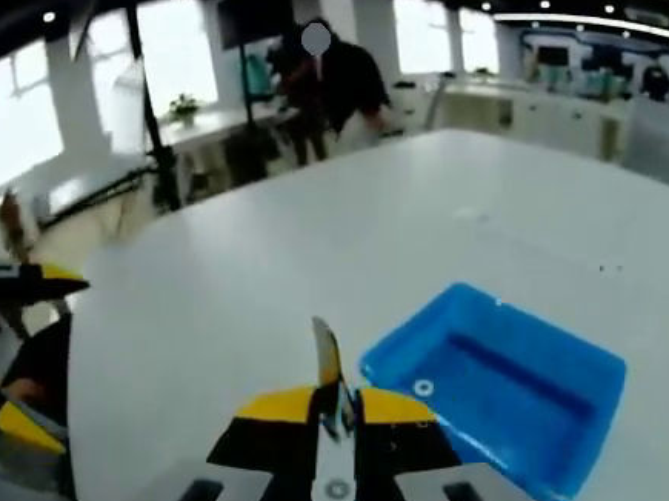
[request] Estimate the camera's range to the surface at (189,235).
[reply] approximately 54.0 centimetres
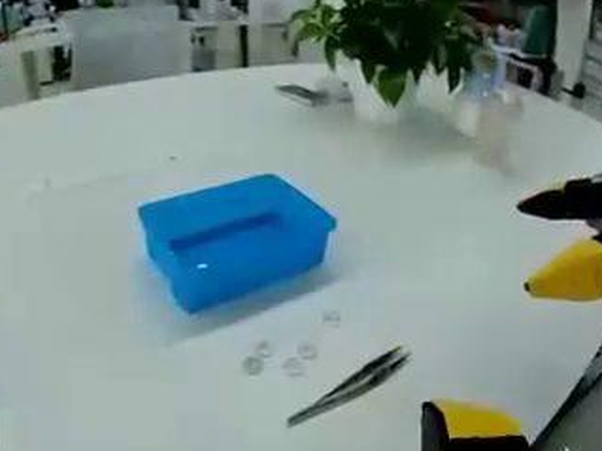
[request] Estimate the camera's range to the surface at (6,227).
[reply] approximately 40.7 centimetres
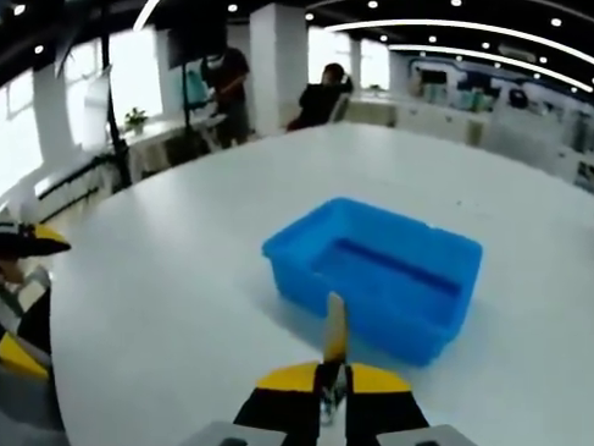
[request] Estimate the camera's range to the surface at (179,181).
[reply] approximately 57.4 centimetres
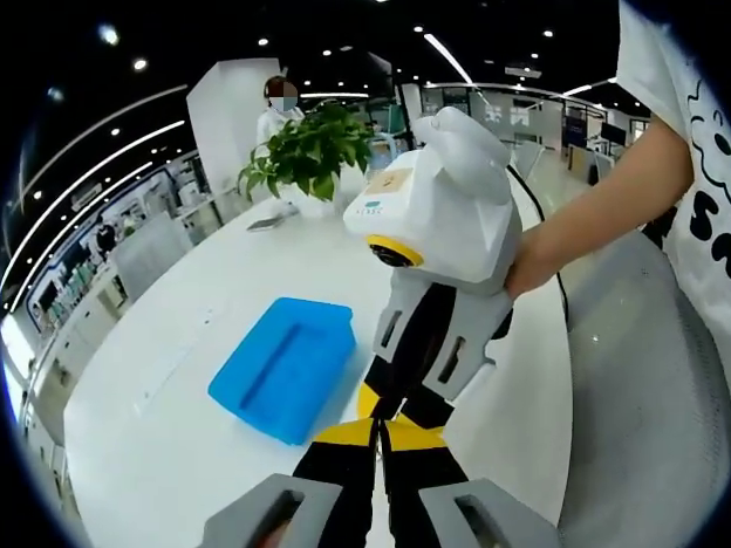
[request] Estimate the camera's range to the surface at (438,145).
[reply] approximately 8.4 centimetres
